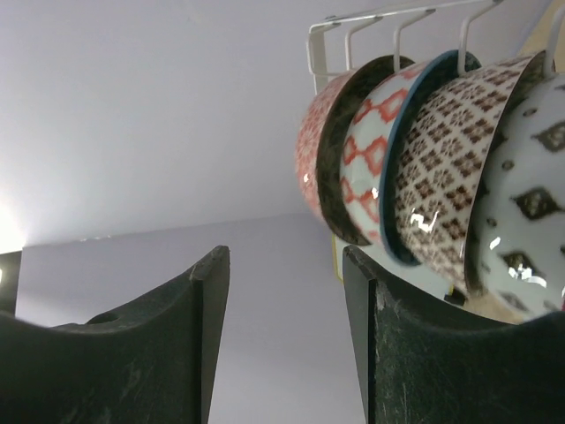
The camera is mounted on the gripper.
Input: For the log: distance between the spot at (424, 352) and the bowls at (441, 169)? Answer in cm.
Output: 9.1
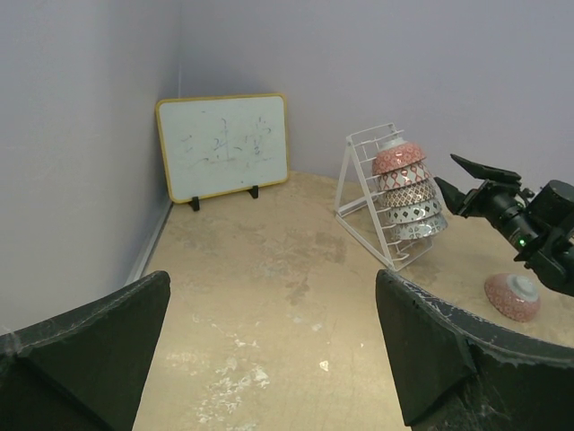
Input: For the log: distance between the spot at (221, 297) and the spot at (549, 110)? Answer in cm.
Output: 85.0
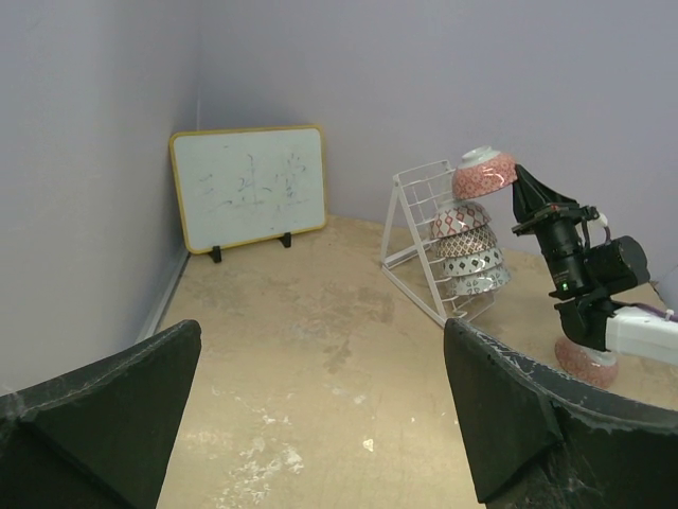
Input: For the log: distance between the spot at (301, 476) and the tabletop at (319, 351)? Answer in cm.
Output: 19.6
